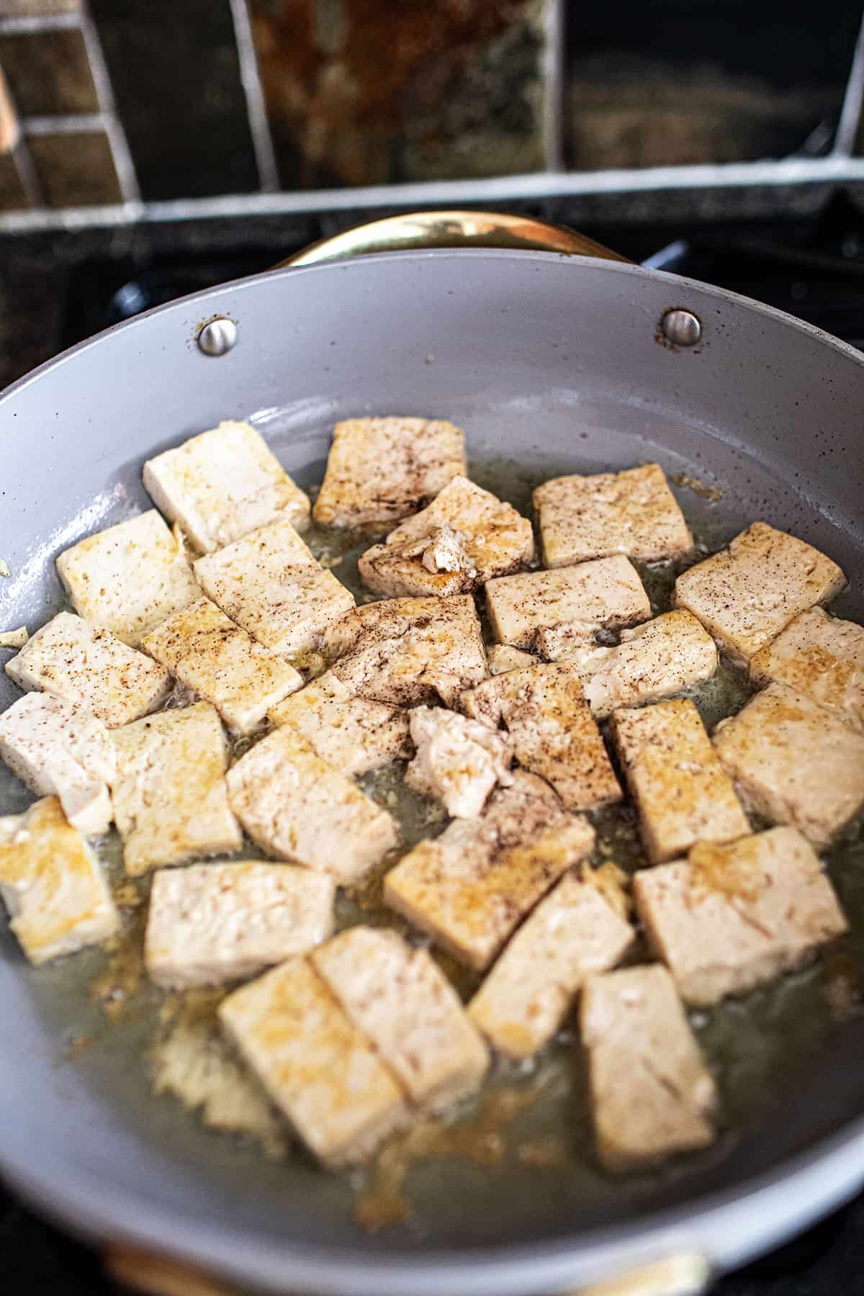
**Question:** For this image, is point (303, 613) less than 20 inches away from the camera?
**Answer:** yes

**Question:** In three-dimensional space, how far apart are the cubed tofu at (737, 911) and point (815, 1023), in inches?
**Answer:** Best guess: 1.0 inches.

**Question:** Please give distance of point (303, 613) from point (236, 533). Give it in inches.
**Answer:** Looks like 1.6 inches.

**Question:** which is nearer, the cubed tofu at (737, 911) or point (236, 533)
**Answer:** The cubed tofu at (737, 911) is in front.

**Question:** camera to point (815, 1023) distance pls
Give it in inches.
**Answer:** That's 11.9 inches.

